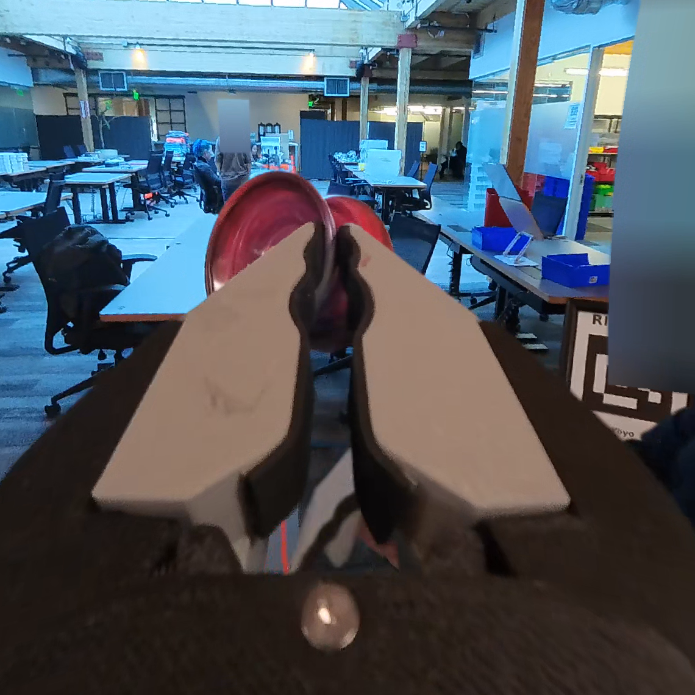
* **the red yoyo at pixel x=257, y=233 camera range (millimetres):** 152
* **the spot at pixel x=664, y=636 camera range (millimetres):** 58
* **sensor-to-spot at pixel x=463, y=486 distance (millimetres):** 70
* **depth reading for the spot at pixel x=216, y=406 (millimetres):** 79
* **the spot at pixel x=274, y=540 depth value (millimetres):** 920
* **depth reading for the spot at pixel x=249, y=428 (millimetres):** 76
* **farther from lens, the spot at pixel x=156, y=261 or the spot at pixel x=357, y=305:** spot at pixel x=156, y=261
